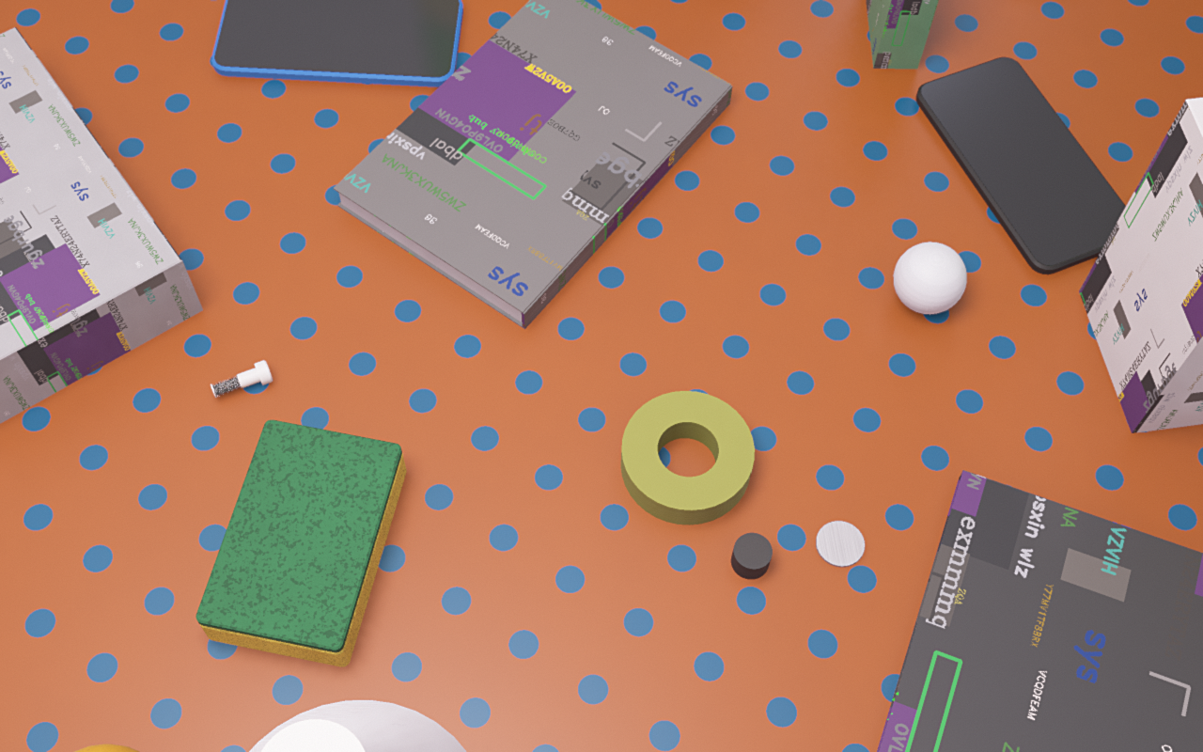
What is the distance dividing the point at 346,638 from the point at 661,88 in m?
0.382

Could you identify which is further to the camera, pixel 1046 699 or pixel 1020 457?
pixel 1020 457

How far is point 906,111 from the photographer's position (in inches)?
35.07

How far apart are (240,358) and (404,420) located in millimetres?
100

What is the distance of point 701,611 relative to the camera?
0.730 m

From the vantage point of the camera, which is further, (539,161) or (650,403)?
(539,161)

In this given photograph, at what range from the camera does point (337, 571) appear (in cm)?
70.7

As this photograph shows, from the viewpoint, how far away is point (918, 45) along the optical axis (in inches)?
34.96

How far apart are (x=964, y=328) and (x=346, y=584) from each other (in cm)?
36.9

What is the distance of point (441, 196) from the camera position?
2.730 ft

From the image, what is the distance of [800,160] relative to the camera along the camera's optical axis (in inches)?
34.29

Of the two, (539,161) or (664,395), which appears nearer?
(664,395)

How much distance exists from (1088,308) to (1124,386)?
0.055m

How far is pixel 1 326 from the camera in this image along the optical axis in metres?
0.746

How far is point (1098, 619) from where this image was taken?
28.36 inches

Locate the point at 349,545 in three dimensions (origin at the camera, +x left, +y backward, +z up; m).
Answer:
(0.124, -0.714, -0.083)

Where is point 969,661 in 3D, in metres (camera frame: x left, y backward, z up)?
(-0.180, -0.709, -0.139)

